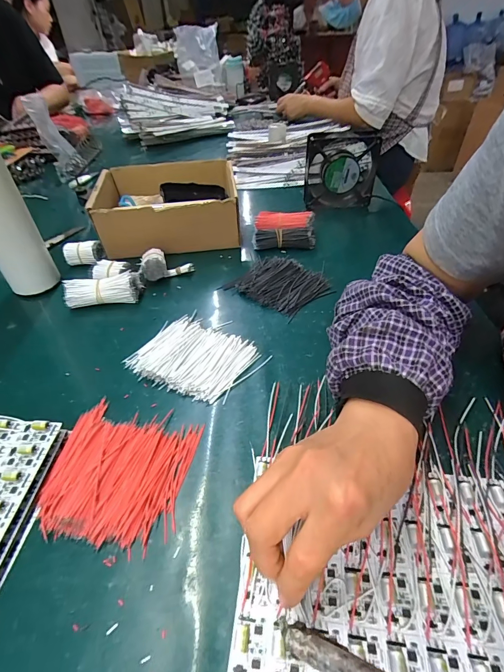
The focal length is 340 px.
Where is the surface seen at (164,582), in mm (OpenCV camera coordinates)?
(-59, 167, 232)

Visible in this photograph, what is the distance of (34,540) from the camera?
0.25 meters

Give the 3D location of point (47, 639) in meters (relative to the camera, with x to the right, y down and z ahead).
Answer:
(-0.126, 0.188, 0.212)

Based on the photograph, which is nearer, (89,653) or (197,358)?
(89,653)

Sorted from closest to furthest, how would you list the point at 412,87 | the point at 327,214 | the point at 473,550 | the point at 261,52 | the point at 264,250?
the point at 473,550 < the point at 264,250 < the point at 327,214 < the point at 412,87 < the point at 261,52

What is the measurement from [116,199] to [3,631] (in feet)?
2.07

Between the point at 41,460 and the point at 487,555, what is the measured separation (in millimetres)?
340

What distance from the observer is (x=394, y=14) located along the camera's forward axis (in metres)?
0.80

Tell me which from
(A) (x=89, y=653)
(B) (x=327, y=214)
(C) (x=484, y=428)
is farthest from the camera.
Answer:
(B) (x=327, y=214)

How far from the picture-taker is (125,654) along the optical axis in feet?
0.68

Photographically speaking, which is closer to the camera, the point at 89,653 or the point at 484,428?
the point at 89,653

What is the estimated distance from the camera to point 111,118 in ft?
5.75

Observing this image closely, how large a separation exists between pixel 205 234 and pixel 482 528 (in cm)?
47.3

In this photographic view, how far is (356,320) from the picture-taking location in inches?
12.86

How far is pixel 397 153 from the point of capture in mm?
1060

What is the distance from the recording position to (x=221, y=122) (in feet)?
3.69

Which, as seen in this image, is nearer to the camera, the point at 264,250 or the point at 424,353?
the point at 424,353

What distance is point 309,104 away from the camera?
3.689 feet

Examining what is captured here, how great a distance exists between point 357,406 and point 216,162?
0.53 m

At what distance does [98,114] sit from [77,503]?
208.8 centimetres

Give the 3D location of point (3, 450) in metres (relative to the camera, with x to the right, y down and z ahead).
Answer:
(-0.209, 0.096, 0.288)

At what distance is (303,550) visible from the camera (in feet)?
0.61

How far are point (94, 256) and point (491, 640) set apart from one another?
590 millimetres
